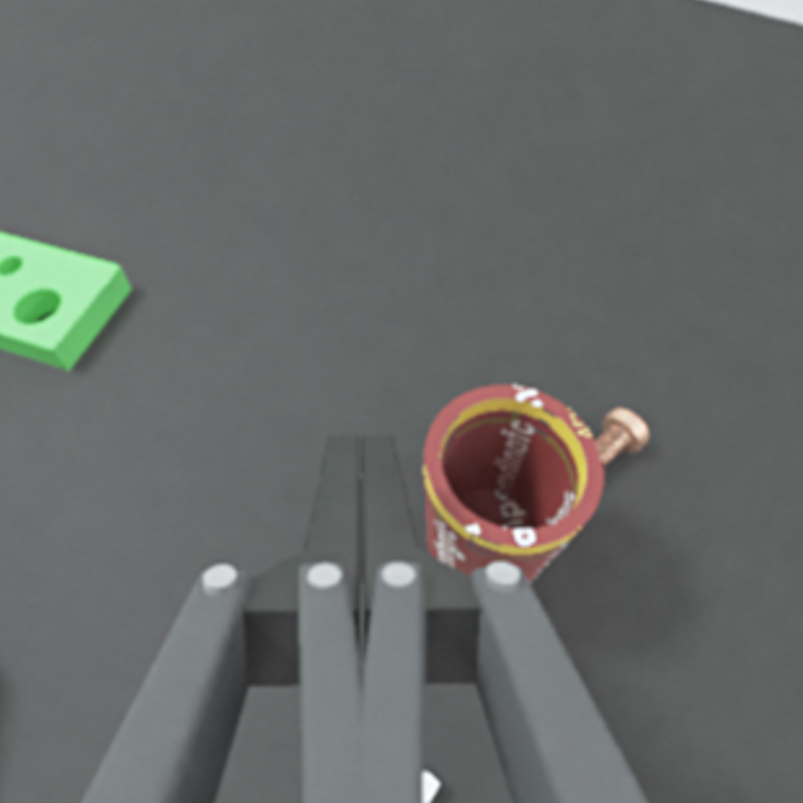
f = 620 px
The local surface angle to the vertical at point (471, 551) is 3 deg.
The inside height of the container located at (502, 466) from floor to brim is 2 inches.
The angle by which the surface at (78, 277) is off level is 0 deg.
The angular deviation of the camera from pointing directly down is 31 deg.
